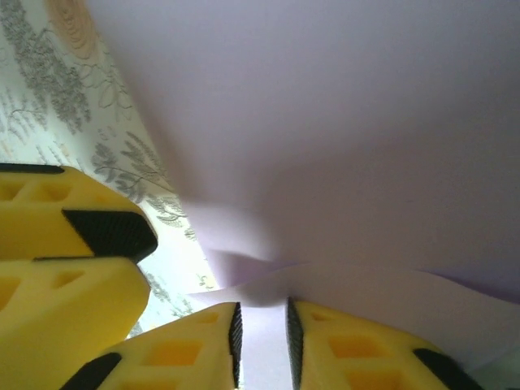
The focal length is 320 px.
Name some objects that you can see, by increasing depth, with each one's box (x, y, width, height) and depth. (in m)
- white paper sheet: [89, 0, 431, 366]; 0.057 m
- white paper sheet: [193, 264, 327, 126]; 0.058 m

